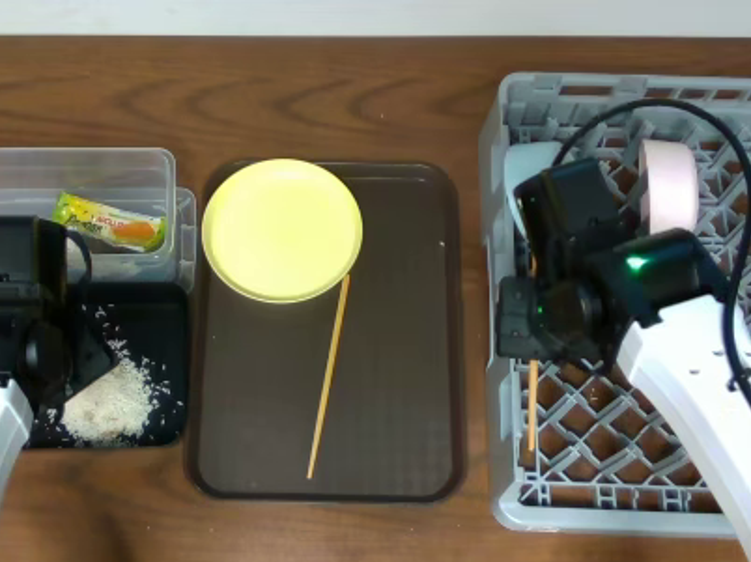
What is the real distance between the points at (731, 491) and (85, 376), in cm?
47.9
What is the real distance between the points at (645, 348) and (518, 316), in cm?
20.5
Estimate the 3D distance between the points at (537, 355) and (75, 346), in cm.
37.9
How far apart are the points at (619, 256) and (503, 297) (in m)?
0.180
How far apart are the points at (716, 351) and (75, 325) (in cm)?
47.7
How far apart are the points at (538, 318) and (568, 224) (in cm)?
10.3
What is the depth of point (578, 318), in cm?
53.6
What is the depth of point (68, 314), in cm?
70.6
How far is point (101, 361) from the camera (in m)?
0.706
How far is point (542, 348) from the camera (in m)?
0.696
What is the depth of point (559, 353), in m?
0.695
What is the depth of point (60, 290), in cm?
61.9
